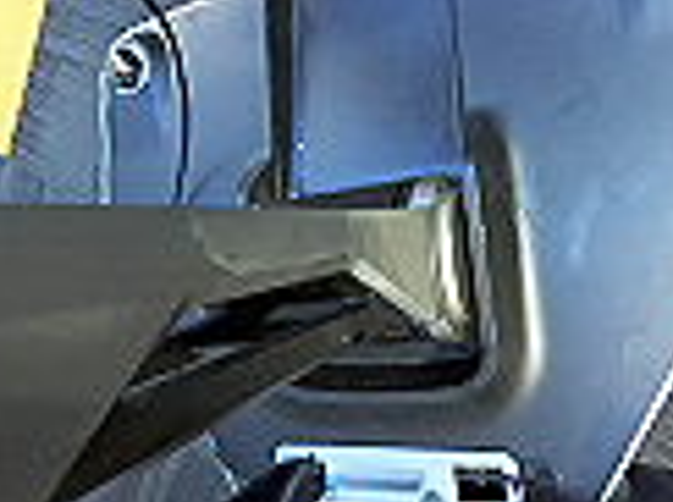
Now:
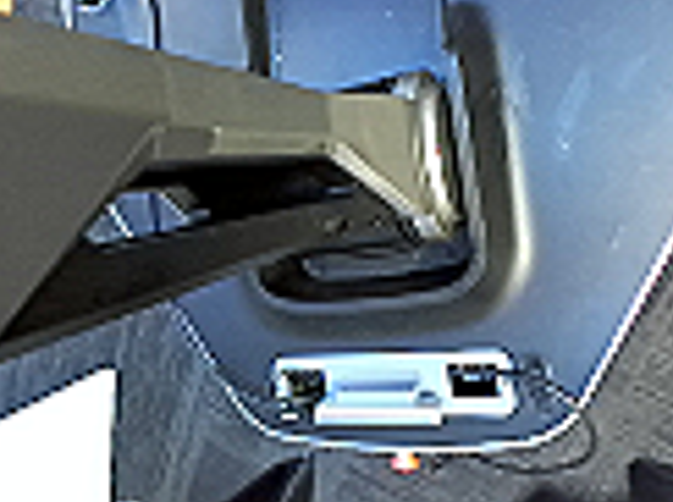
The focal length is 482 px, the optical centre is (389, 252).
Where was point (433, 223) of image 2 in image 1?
[444, 325]
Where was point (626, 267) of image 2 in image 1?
[637, 381]
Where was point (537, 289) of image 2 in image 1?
[548, 394]
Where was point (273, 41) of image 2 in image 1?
[295, 130]
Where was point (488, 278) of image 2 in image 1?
[498, 380]
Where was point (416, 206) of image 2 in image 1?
[429, 314]
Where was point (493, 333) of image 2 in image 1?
[502, 436]
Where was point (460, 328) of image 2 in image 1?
[468, 428]
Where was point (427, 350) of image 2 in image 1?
[433, 448]
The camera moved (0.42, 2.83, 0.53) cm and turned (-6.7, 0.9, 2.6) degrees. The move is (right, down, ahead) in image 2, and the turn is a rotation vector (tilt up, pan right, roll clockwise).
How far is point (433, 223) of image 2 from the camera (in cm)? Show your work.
Match in image 1: (444, 325)
Lens distortion: small
Corrected for the turn = (444, 325) rotated by (6.7, -0.9, -2.6) degrees = (438, 266)
Shift in y = 266 - 223 = 43 px
Pixels from centre = 266 - 252 = 14 px
Depth = (focal length * move down - pixels from centre * move ahead) / shift = (482 * 2.83 - 14 * 0.53) / 43 = (1364.06 - 7.42) / 43 = 1356.64 / 43 = 31.5 cm
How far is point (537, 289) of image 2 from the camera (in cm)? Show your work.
Match in image 1: (548, 394)
Lens distortion: small
Corrected for the turn = (548, 394) rotated by (6.7, -0.9, -2.6) degrees = (540, 327)
Shift in y = 327 - 289 = 38 px
Pixels from centre = 327 - 252 = 75 px
Depth = (focal length * move down - pixels from centre * move ahead) / shift = (482 * 2.83 - 75 * 0.53) / 38 = (1364.06 - 39.75) / 38 = 1324.31 / 38 = 34.9 cm
